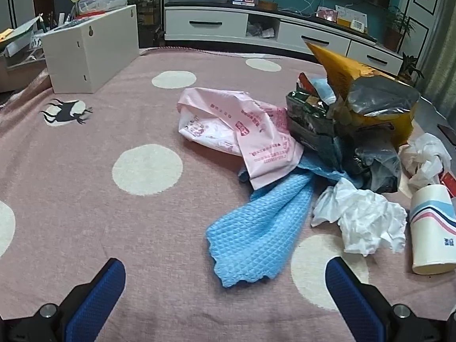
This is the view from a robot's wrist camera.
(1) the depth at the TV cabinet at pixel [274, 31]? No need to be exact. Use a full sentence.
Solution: The distance between the lens and the TV cabinet at pixel [274, 31] is 1524 millimeters.
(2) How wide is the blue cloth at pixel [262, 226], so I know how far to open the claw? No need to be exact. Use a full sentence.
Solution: To grasp the blue cloth at pixel [262, 226], the gripper must open about 52 millimeters.
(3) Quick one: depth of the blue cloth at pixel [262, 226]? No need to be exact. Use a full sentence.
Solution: Relative to the camera, the blue cloth at pixel [262, 226] sits at a depth of 183 millimeters.
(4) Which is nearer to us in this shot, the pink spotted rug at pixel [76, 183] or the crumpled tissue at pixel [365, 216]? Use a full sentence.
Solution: Measured from the camera, the closer of the pink spotted rug at pixel [76, 183] and the crumpled tissue at pixel [365, 216] is the crumpled tissue.
